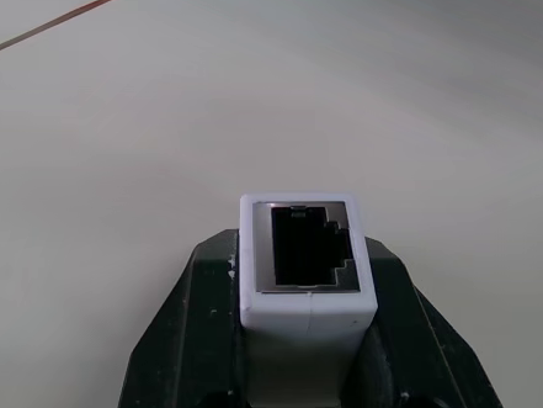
(1) Estimate the camera's range to the white coupler at (307, 270).
Solution: Depth: 0.079 m.
(2) Let me check the distance from the surface at (328, 202) to the white coupler at (307, 270).
Solution: My estimate is 0.011 m.
(3) Is the surface at (360, 275) at less than 0.14 m from the camera? Reply YES or NO.
Solution: YES
